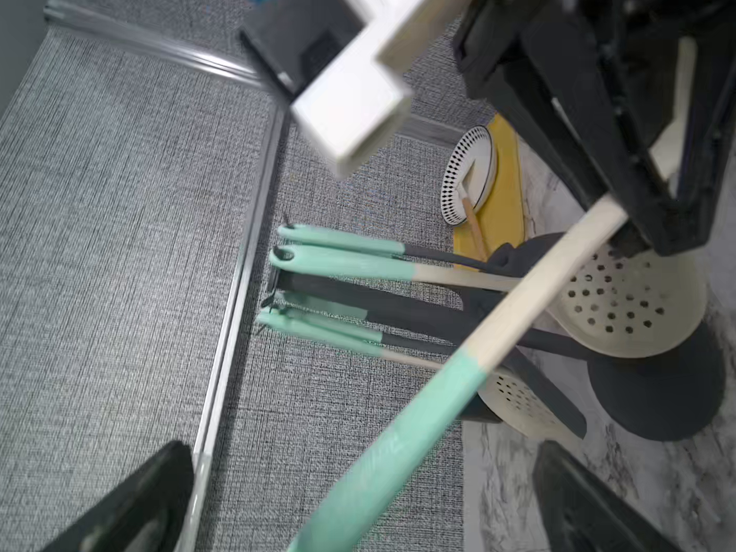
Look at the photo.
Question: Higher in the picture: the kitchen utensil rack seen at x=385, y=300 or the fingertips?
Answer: The kitchen utensil rack seen at x=385, y=300 is higher in the picture.

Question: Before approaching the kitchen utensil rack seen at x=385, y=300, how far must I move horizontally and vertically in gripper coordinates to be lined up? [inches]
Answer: You'd move 1.1 inches to the right and 3.2 inches down.

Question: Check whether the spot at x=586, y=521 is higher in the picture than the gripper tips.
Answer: No.

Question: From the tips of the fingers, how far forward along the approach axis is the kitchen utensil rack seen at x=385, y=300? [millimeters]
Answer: The kitchen utensil rack seen at x=385, y=300: 198 millimeters.

